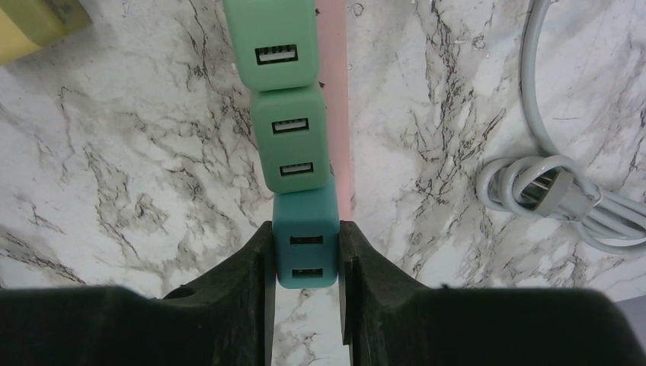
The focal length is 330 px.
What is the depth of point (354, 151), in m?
0.212
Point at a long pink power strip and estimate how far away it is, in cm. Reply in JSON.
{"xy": [330, 18], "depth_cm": 14.1}
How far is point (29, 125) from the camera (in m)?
0.171
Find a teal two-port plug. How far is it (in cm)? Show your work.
Location: (305, 225)
Edges: (302, 191), (312, 287)
Size in the image = √((312 - 302)² + (287 - 191)²) = 97 px
Real size ≈ 3.8 cm
Depth = focal length × real size / size in the image = 330 × 3.8 / 97 = 12.9 cm
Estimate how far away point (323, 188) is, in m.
0.133
